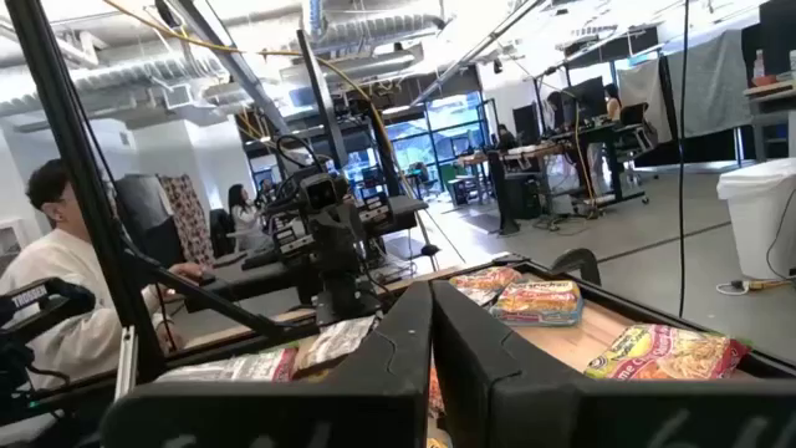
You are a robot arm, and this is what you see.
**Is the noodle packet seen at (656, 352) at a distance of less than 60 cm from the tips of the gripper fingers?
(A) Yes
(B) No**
A

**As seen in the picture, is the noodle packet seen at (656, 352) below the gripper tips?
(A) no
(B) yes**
B

